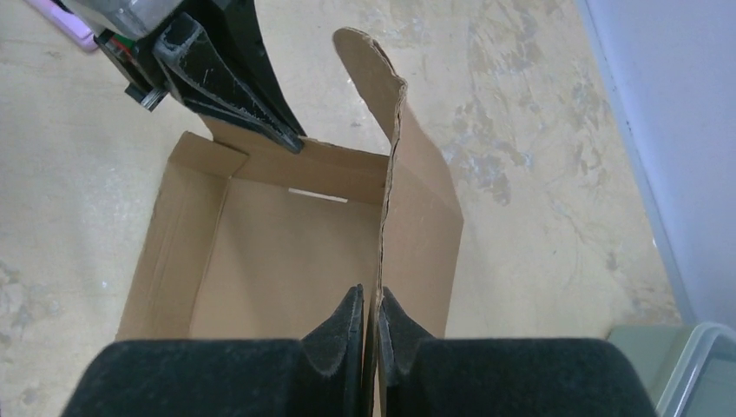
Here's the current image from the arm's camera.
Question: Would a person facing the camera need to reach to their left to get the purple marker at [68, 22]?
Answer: no

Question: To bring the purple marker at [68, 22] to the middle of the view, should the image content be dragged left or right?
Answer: right

